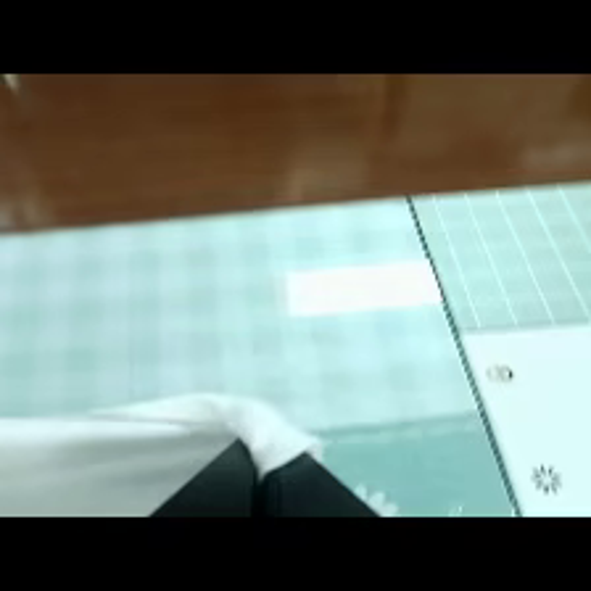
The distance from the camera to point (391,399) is 752 mm.
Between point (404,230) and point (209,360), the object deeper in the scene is point (404,230).
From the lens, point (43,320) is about 811 mm away.
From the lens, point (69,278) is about 854 mm away.
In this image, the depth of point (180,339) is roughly 803 mm.
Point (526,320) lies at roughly 813 mm from the camera.
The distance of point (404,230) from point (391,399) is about 290 mm.
